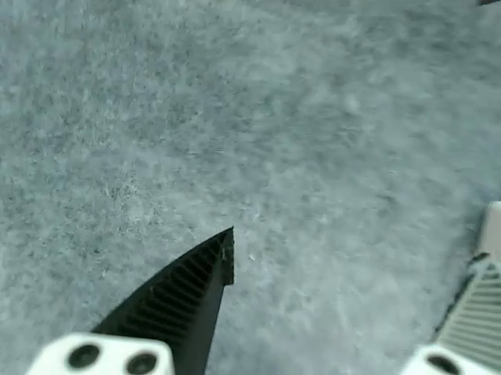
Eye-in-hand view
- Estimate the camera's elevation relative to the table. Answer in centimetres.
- 16.2 centimetres
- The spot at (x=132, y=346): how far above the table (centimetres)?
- 9.4 centimetres
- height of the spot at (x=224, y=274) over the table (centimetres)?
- 4.5 centimetres
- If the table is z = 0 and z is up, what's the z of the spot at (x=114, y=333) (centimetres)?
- 9.0 centimetres
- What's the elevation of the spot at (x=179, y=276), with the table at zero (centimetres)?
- 6.4 centimetres
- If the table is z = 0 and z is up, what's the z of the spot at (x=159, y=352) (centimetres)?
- 9.4 centimetres
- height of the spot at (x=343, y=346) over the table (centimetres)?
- 0.0 centimetres
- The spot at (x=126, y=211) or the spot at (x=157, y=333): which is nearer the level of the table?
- the spot at (x=126, y=211)
